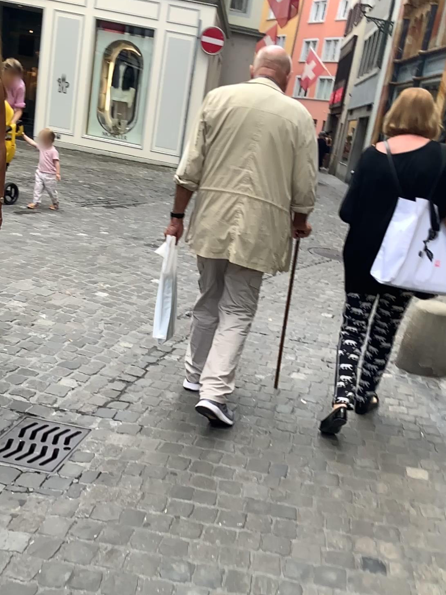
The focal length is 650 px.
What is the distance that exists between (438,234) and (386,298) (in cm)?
38

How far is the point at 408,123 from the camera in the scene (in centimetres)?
281

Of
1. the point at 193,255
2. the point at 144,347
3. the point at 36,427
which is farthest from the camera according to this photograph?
the point at 144,347

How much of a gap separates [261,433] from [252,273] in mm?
731

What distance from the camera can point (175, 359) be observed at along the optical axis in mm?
3673

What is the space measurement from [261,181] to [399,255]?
25.8 inches

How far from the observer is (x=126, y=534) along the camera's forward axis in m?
2.13

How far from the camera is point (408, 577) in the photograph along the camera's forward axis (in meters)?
2.06

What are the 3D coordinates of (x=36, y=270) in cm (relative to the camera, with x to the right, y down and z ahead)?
(-135, -19, 479)

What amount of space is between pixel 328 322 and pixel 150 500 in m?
2.78

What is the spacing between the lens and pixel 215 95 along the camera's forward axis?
2.83 meters

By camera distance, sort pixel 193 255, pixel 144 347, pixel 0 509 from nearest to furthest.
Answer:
pixel 0 509, pixel 193 255, pixel 144 347

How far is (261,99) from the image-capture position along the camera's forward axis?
9.06 feet

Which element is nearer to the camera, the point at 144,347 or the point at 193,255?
the point at 193,255

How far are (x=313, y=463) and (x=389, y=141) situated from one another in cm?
142

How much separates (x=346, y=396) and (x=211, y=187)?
3.63 ft

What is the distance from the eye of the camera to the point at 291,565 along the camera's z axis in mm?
2064

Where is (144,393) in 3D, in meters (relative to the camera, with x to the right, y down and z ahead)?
(-0.39, 0.47, 3.22)

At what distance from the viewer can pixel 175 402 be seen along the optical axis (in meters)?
3.16

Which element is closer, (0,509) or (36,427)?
(0,509)

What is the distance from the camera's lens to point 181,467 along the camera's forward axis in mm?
2588

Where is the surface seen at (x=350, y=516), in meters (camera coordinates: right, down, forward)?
(0.47, 0.81, 2.37)
